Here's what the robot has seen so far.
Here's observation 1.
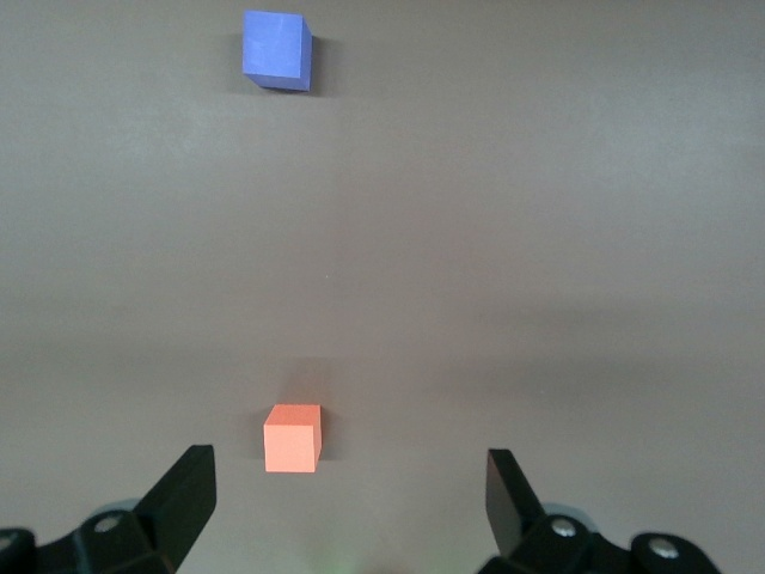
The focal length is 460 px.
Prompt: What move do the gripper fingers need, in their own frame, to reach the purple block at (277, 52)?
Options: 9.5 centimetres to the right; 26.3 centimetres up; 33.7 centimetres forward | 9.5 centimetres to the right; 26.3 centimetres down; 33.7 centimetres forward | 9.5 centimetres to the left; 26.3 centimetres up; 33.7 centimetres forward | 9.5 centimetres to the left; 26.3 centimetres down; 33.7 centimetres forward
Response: 9.5 centimetres to the left; 26.3 centimetres up; 33.7 centimetres forward

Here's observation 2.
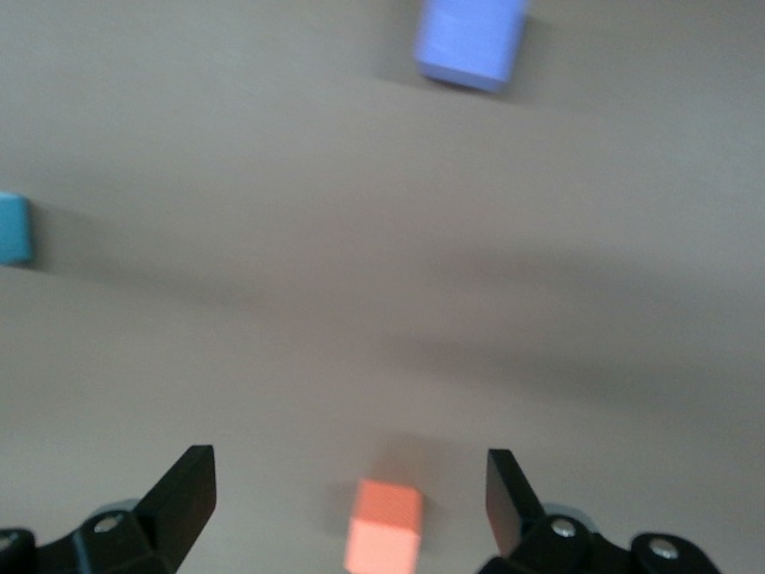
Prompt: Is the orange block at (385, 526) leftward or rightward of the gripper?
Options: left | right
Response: right

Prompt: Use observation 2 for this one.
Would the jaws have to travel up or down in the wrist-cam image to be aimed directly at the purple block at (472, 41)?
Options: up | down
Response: up

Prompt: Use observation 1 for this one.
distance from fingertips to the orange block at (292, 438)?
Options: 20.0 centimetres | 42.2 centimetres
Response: 42.2 centimetres

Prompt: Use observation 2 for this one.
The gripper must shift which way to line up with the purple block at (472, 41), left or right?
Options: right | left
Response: right

